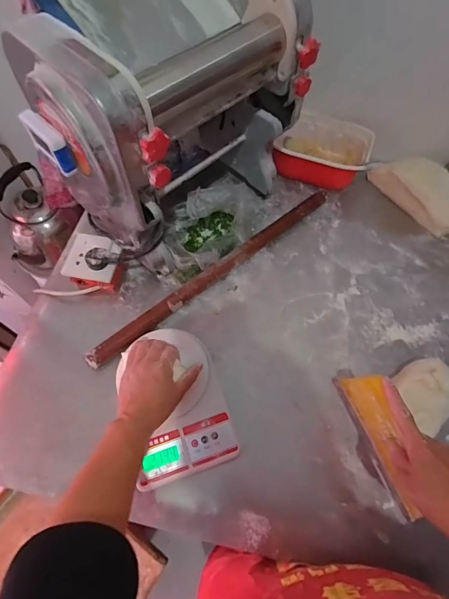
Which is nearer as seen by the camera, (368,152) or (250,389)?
(250,389)

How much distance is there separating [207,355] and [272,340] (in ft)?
0.389

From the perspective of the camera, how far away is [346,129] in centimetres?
73.3

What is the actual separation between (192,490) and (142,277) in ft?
1.198

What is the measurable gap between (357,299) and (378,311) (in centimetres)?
4.1

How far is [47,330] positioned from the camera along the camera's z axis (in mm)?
594

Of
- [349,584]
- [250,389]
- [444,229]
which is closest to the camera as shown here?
[349,584]

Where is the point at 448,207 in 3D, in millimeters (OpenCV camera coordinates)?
(447, -182, 679)

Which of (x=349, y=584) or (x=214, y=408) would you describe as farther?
(x=214, y=408)

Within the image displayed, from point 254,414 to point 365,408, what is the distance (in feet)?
0.533

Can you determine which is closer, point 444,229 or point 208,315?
point 208,315

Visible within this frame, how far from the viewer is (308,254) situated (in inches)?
26.49

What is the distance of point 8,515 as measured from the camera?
803 mm

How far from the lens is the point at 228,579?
0.479 meters

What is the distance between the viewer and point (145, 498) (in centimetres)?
48.1

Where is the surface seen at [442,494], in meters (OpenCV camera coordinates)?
(0.226, 0.202, 0.359)

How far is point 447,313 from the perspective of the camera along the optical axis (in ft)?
2.045

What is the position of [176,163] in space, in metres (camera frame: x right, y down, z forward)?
(-0.087, -0.247, 0.618)

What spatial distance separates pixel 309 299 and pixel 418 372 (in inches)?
8.16

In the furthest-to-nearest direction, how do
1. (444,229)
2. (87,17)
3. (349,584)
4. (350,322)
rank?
(444,229), (350,322), (87,17), (349,584)

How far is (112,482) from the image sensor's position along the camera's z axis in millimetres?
357

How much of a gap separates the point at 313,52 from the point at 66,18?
1.011 ft

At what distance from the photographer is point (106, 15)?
424 millimetres
